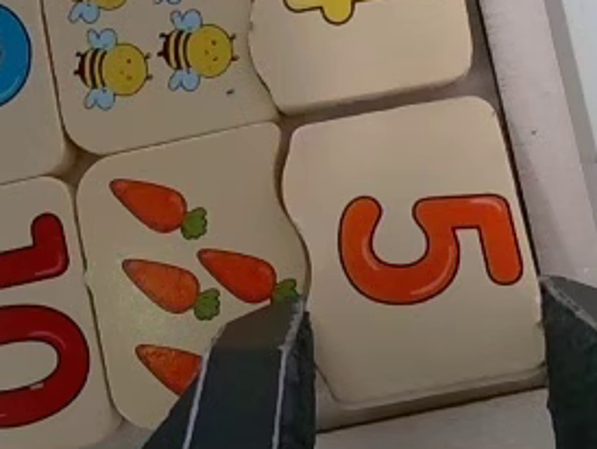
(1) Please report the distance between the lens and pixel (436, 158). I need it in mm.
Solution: Depth: 106 millimeters.
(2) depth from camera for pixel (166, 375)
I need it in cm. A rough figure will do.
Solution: About 11 centimeters from the camera.
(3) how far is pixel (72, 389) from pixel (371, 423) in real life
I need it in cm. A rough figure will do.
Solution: Close to 4 centimeters.
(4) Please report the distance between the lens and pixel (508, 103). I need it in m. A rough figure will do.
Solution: Roughly 0.11 meters from the viewpoint.
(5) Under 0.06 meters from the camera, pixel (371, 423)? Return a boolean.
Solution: False
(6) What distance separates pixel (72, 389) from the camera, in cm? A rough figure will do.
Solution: 11 centimeters, roughly.
